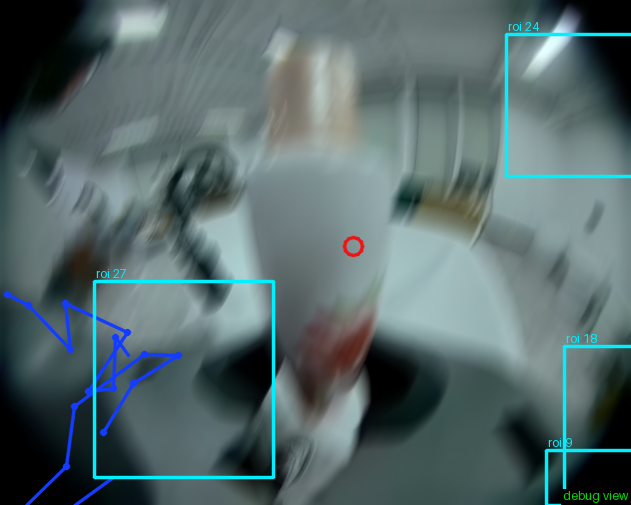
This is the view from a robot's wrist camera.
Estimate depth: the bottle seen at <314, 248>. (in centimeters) 5.8
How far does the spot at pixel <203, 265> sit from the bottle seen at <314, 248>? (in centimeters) 24.0
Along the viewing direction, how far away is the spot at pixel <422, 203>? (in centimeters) 161.4
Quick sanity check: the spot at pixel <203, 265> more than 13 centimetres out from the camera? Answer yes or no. yes
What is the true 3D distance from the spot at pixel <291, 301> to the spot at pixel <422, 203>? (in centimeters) 214.1
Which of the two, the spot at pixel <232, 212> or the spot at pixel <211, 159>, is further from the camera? spot at pixel <232, 212>
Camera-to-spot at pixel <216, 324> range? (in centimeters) 20.1
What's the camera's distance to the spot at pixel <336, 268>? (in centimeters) 6.0
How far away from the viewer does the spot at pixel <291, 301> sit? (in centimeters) 6.5
